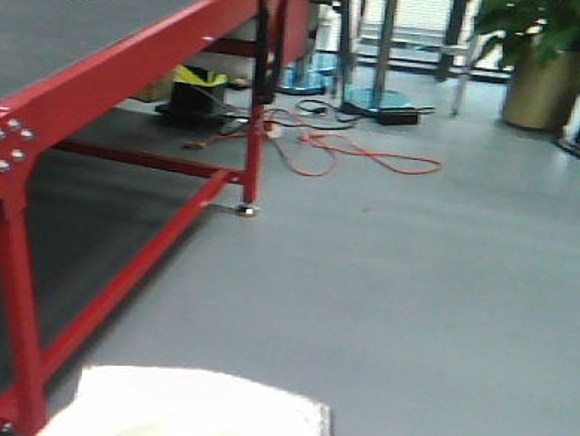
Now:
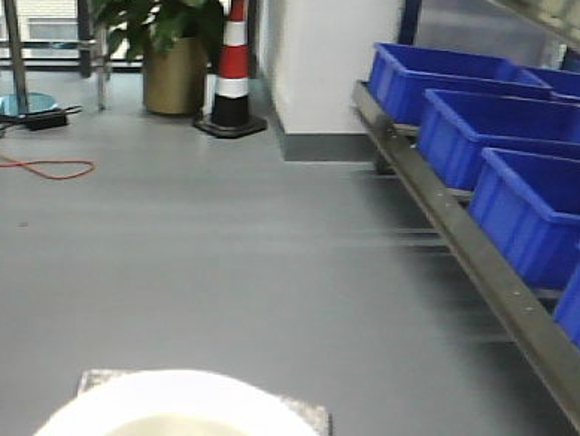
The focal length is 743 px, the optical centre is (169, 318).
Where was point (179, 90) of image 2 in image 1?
[545, 105]
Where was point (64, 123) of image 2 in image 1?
[415, 122]
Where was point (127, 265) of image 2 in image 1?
[465, 263]
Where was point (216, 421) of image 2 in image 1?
moved
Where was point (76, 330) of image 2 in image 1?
[407, 311]
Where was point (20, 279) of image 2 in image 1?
[357, 256]
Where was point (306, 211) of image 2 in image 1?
out of view
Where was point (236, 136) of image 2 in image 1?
out of view
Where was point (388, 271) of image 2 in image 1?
out of view
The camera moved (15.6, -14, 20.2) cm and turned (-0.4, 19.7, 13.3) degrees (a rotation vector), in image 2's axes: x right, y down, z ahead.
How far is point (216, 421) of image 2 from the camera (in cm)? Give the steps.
Same point in image 1: it moved, so can't triangulate
Depth ≈ 11.0 cm
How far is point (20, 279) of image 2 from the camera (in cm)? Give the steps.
Same point in image 1: (357, 256)
Lens distortion: small
Without the rotation = (357, 256) rotated by (0.4, -19.7, -13.3) degrees = (80, 241)
Disparity in x = 80 - 20 = 60 px
Pixels from centre = 80 - 169 = -89 px
Depth = (focal length × move right - pixels from centre × move ahead) / disparity = (743 × 15.6 - (-89) × 20.2) / 60 = (11590.8 - (-1797.8)) / 60 = 13388.6 / 60 = 223.1 cm
